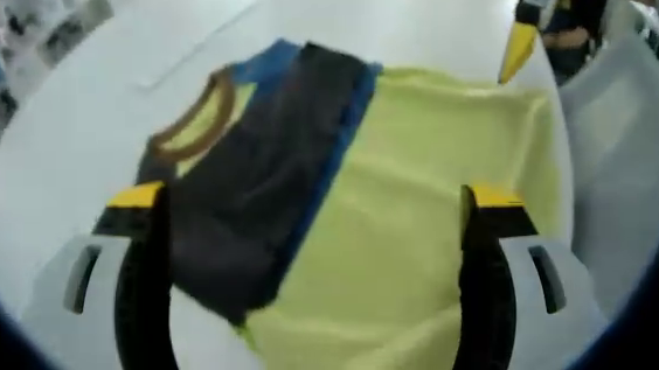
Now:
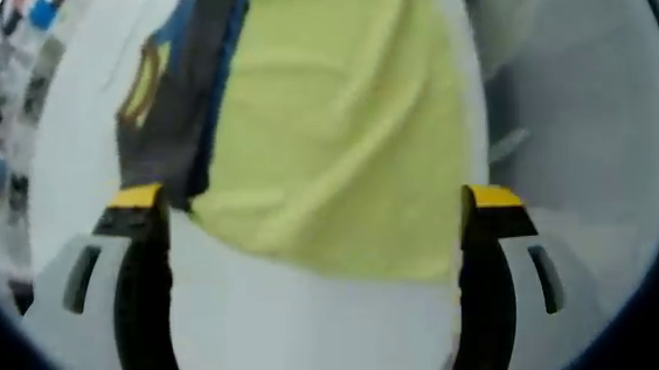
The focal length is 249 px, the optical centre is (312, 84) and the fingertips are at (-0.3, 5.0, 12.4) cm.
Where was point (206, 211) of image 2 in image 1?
[264, 331]
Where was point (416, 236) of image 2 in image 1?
out of view
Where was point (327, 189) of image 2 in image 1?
[428, 337]
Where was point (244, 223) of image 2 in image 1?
[317, 356]
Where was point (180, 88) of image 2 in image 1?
[260, 157]
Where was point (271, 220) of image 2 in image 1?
[360, 358]
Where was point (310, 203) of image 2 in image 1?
[408, 347]
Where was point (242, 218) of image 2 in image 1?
[316, 351]
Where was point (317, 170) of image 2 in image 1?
[421, 316]
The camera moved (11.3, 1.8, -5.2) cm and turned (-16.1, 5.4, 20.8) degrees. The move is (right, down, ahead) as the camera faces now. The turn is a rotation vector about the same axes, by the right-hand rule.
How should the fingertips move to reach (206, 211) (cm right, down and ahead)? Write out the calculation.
In image 1: (264, 331)
Lens distortion: too large to triangulate
Depth ~ 19.9 cm
Right of the camera ~ -10.1 cm
Down from the camera ~ 12.1 cm
Offset = (right, down, depth) - fingertips = (-10.1, 12.1, 19.9) - (-0.3, 5.0, 12.4) = (-9.8, 7.1, 7.5) cm
Between the fingers? no
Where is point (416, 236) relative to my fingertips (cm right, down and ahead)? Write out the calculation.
In image 1: out of view, so can't triangulate
Depth ~ 15.7 cm
Right of the camera ~ 8.2 cm
Down from the camera ~ 12.0 cm
Offset = (right, down, depth) - fingertips = (8.2, 12.0, 15.7) - (-0.3, 5.0, 12.4) = (8.5, 7.0, 3.3) cm
Between the fingers? no
